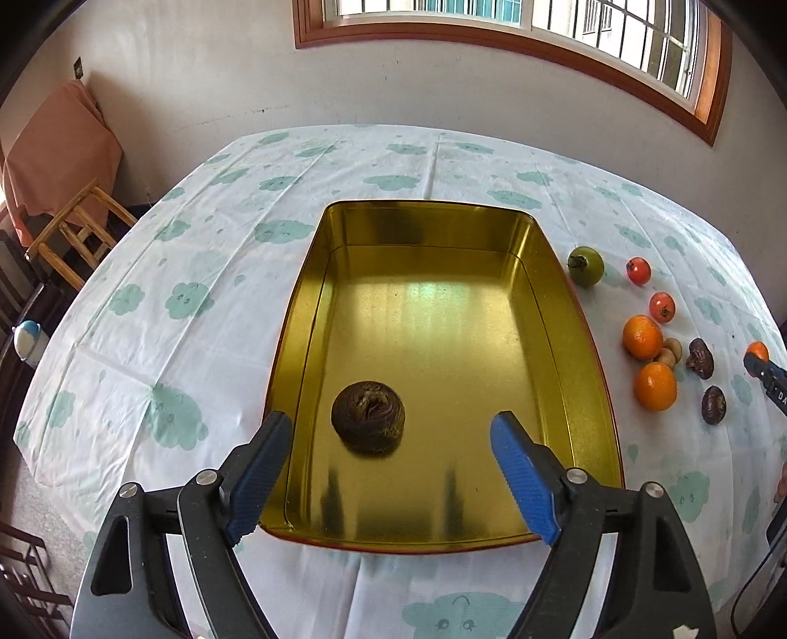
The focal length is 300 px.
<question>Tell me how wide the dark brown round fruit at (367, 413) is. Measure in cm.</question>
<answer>roughly 3.9 centimeters</answer>
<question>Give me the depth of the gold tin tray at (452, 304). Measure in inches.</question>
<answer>roughly 9.0 inches</answer>
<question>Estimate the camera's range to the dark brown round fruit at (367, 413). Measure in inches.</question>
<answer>roughly 6.0 inches</answer>
